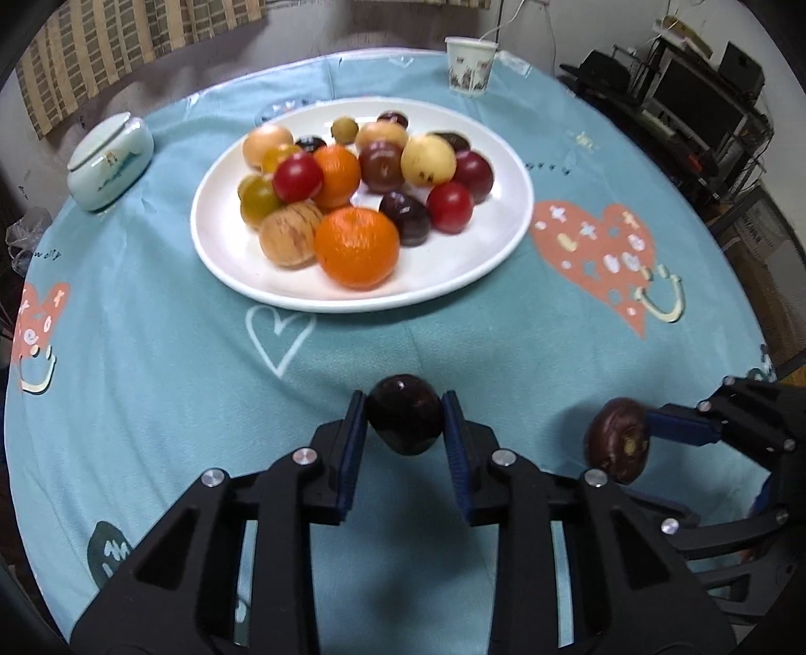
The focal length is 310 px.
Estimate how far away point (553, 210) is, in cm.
23.3
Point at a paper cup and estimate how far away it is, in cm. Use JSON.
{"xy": [471, 66], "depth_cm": 29.5}
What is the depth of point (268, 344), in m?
0.163
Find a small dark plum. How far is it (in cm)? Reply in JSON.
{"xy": [404, 421], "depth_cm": 10.9}
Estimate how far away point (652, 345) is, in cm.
18.3
